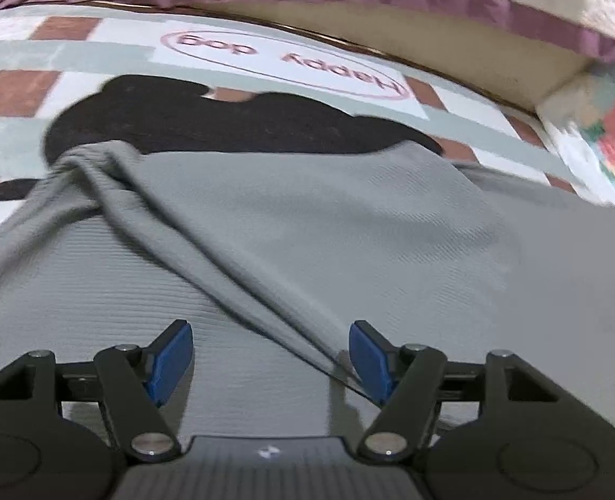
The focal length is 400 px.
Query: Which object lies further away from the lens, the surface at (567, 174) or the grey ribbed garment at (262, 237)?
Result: surface at (567, 174)
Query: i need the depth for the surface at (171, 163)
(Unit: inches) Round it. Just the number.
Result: 8
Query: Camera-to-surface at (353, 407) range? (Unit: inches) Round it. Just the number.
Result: 7
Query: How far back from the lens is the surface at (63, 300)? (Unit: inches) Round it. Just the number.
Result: 6
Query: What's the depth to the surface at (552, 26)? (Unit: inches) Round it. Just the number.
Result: 17
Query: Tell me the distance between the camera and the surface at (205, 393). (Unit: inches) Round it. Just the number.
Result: 7
